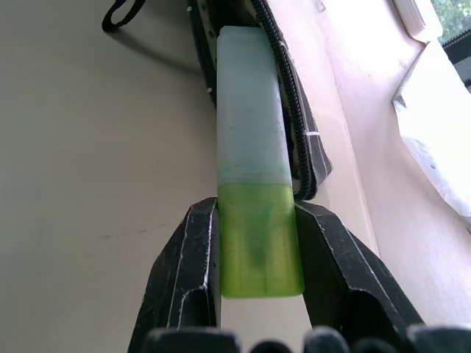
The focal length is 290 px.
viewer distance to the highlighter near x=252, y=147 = 9.8 cm
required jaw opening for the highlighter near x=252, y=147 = 2.4 cm
